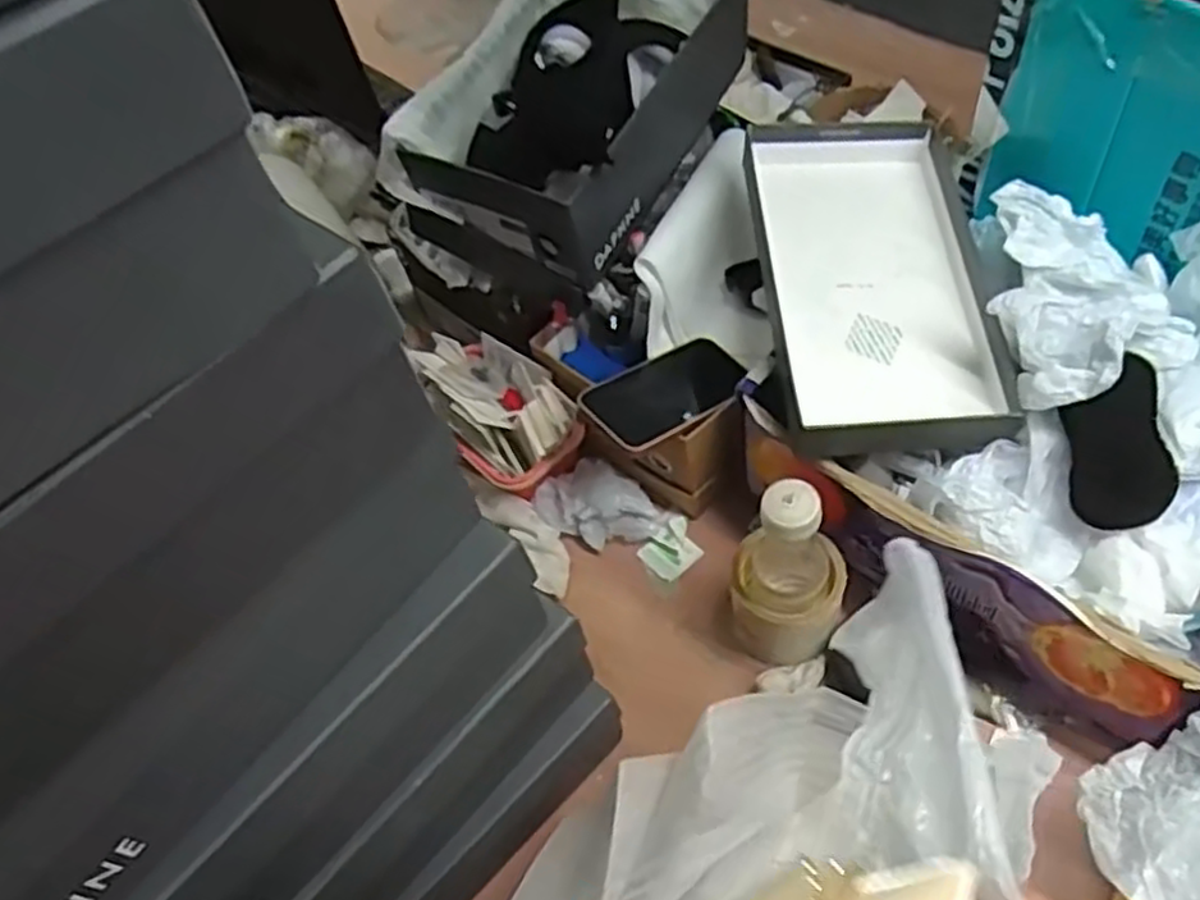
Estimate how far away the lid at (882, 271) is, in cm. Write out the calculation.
Opposite edges: (853, 124), (909, 451)
True size ≈ 26.5 cm
Size in the image = sqrt((909 - 853)^2 + (451 - 124)^2) = 332 px
Focal length ≈ 870 px
Depth = focal length * true size / size in the image = 870 * 26.5 / 332 = 69.4 cm
